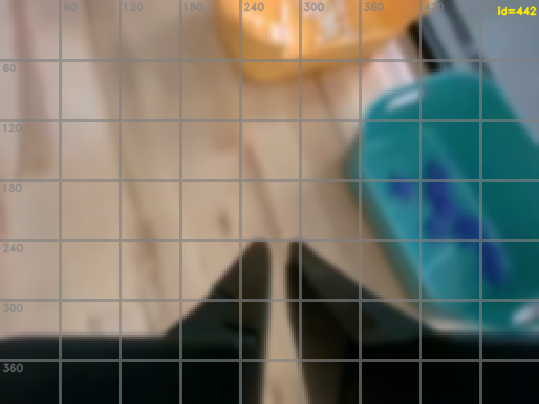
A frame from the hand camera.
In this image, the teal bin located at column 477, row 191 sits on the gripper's right.
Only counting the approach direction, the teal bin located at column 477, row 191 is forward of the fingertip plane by 24.5 cm.
